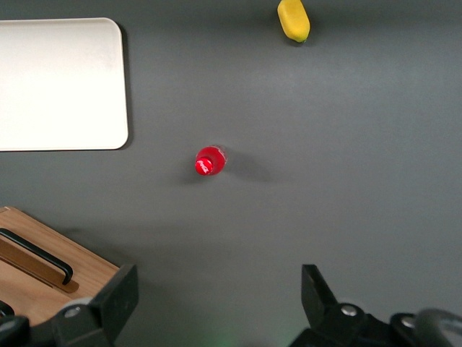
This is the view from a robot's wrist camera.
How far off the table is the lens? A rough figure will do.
The camera is at 614 millimetres.
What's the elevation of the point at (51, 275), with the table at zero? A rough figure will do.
It's 128 millimetres up.
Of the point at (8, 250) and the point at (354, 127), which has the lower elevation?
It's the point at (354, 127).
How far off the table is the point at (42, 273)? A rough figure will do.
Its height is 135 millimetres.
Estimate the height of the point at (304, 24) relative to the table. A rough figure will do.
Its height is 32 millimetres.
